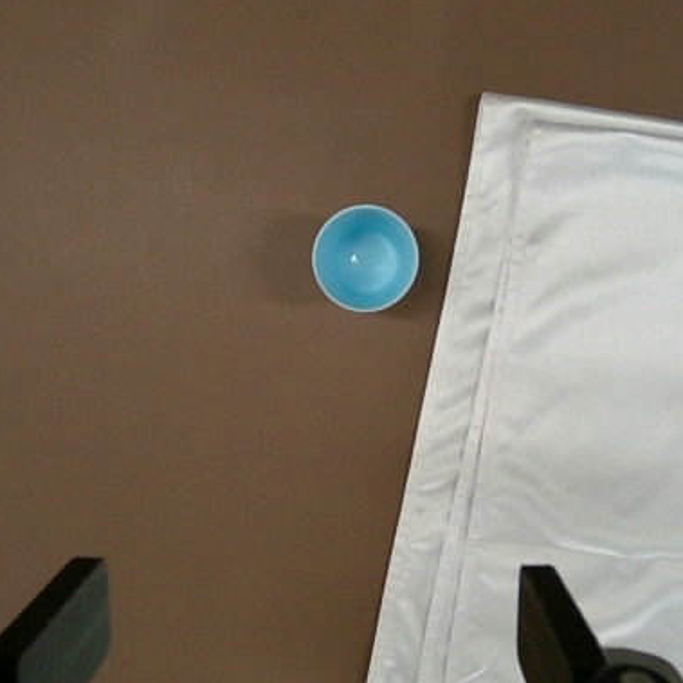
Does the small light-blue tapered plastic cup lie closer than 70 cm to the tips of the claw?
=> Yes.
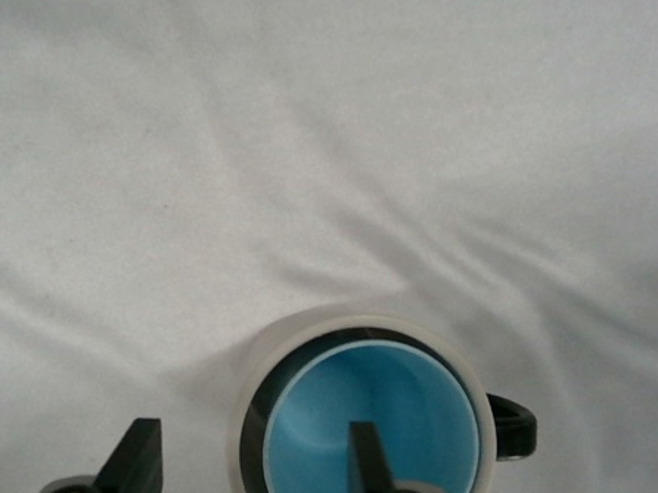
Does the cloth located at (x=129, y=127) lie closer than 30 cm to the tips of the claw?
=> Yes.
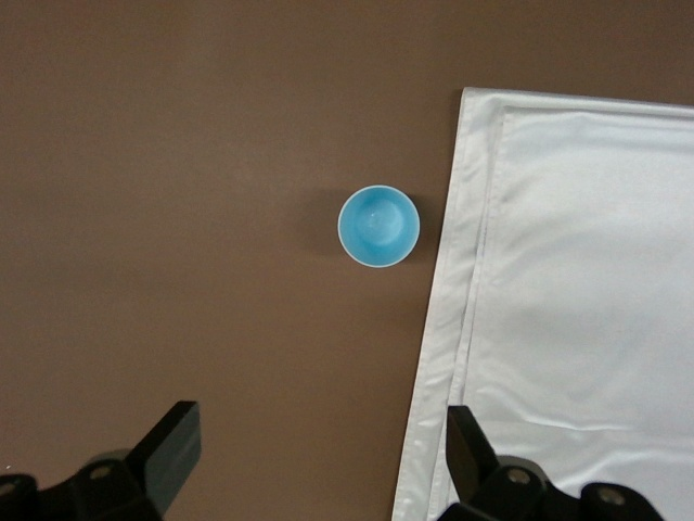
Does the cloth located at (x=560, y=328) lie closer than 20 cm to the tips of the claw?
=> No.
